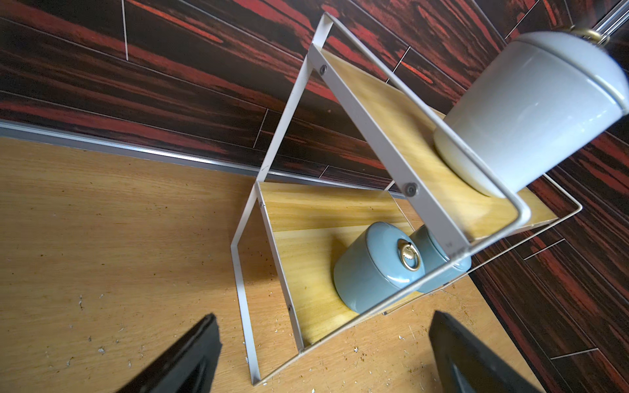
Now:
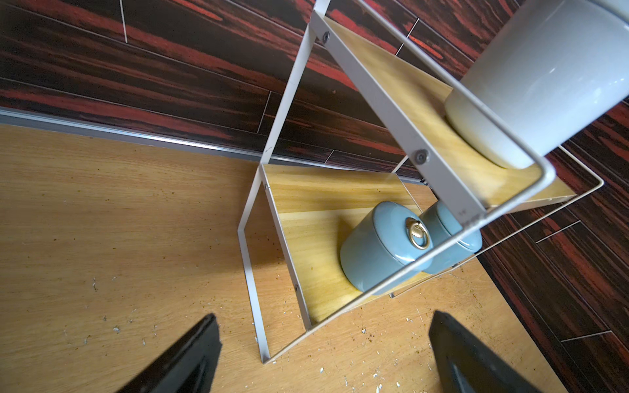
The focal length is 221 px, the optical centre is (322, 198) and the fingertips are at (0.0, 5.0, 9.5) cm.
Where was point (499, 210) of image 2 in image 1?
[482, 244]
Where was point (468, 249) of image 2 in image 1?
[459, 269]
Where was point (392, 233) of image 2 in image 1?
[385, 254]
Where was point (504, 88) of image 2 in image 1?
[489, 123]
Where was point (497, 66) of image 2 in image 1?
[481, 104]
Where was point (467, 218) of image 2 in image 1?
[453, 250]
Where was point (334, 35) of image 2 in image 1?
[330, 68]
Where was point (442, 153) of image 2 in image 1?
[430, 187]
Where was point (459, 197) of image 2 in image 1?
[446, 230]
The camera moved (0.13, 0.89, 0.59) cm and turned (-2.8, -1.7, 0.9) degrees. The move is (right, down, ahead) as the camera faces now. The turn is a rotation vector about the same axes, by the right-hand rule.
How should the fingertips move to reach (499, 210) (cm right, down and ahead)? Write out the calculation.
Same point in image 1: (482, 244)
Lens distortion: small
Corrected for the turn = (482, 244) rotated by (2.8, 1.7, -0.9) degrees = (491, 231)
Disparity in y = 231 - 210 = 21 px
Pixels from centre = 231 - 198 = 33 px
Depth = (focal length * move down - pixels from centre * move ahead) / disparity = (221 * 0.89 - 33 * 0.59) / 21 = (196.69 - 19.47) / 21 = 177.22 / 21 = 8.4 cm
Right of the camera = (x - centre x) * depth / focal length = (499 - 322) * 8.4 / 221 = 6.7 cm
Down from the camera = (y - centre y) * depth / focal length = (210 - 198) * 8.4 / 221 = 0.5 cm
From the fingertips = (right, down, depth) - fingertips = (6.7, 0.5, 8.4) - (0.0, 5.0, 9.5) = (6.7, -4.5, -1.1) cm
Between the fingers? no
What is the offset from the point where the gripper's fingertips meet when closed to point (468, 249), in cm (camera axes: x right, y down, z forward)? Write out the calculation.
Same point in image 1: (459, 269)
Lens distortion: small
Corrected for the turn = (459, 269) rotated by (2.8, 1.7, -0.9) degrees = (467, 256)
Disparity in y = 256 - 249 = 7 px, too small to triangulate
Estimated depth ≈ 27.1 cm
Right of the camera ≈ 18.0 cm
Down from the camera ≈ 5.7 cm
From the fingertips = (right, down, depth) - fingertips = (18.0, 5.7, 27.1) - (0.0, 5.0, 9.5) = (18.0, 0.7, 17.6) cm
Between the fingers? no
